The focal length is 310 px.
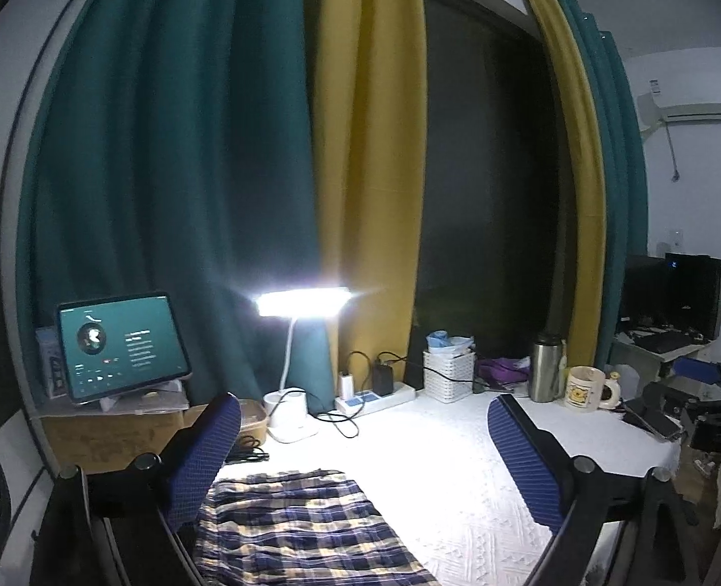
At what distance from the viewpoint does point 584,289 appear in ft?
2.729

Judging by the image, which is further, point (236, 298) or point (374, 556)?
point (236, 298)

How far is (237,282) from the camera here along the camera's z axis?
55.8 cm

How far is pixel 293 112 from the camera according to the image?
1.566 feet

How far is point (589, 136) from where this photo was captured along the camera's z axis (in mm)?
745

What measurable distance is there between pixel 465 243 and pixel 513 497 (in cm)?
68.7

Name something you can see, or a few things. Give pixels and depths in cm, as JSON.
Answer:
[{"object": "white textured table cover", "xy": [469, 482], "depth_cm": 40.8}]

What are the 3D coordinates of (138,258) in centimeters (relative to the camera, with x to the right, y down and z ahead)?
(-43.1, -7.3, 49.4)

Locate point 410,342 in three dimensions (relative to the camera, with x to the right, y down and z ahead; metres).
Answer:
(0.125, 0.123, 0.765)

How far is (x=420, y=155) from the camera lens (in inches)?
24.40

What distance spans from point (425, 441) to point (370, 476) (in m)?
0.146

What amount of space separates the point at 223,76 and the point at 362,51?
1.046 ft

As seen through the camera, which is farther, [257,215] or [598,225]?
[598,225]

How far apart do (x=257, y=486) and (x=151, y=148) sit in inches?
23.38

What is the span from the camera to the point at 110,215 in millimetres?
446

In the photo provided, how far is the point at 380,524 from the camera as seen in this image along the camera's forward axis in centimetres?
31.4

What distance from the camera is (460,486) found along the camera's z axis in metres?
0.402

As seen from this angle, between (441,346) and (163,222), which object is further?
(441,346)
